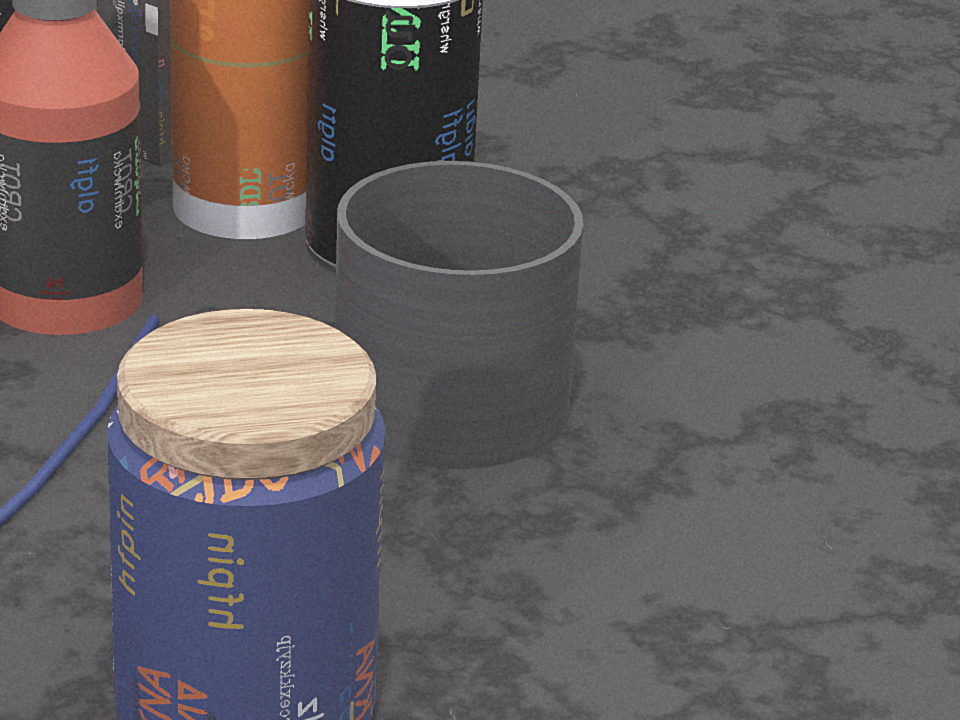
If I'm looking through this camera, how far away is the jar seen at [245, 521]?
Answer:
The jar seen at [245, 521] appears at a camera distance of 72.8 cm.
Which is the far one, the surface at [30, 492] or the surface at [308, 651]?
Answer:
From the camera's viewpoint, the farther of the surface at [30, 492] and the surface at [308, 651] is the surface at [30, 492].
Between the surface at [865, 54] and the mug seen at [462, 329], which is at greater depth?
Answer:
Seen from the camera, of the surface at [865, 54] and the mug seen at [462, 329] the further one is the surface at [865, 54].
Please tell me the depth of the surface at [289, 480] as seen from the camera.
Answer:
The camera's distance to the surface at [289, 480] comes out to 73.0 cm.
